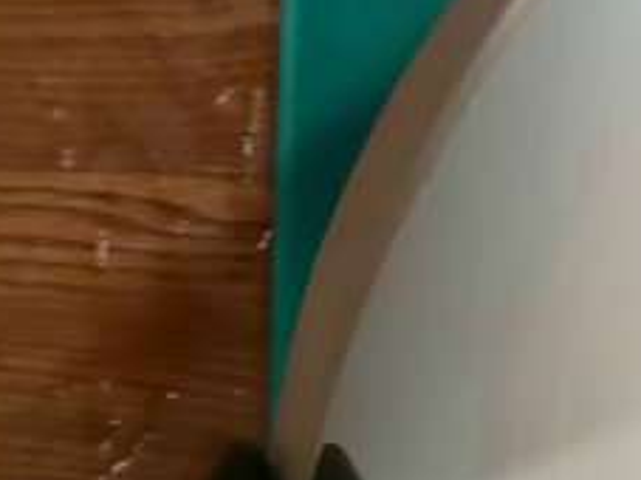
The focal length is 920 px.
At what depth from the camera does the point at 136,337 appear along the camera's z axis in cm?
26.5

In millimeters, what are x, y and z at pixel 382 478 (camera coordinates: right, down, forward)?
(7, 26, 102)

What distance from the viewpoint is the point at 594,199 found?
0.346 feet

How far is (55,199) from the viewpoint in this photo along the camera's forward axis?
266mm

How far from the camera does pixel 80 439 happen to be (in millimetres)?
267

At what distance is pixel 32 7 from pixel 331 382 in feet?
0.703

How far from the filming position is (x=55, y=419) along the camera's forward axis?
0.268 metres

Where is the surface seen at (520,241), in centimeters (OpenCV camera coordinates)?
(2.2, 0.0, 10.2)

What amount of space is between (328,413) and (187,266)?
17.8cm

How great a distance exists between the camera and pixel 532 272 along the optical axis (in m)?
0.104

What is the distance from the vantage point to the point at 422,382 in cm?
10.1

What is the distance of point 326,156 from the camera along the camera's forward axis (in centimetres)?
25.5

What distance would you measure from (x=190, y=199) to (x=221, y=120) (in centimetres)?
2.4

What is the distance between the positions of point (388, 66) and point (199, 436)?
117 mm

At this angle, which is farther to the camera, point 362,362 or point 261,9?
point 261,9

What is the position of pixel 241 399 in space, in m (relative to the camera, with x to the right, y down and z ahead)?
(-0.023, 0.045, 0.263)

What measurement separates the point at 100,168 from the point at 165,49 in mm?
39

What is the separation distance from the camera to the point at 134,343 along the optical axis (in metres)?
0.265
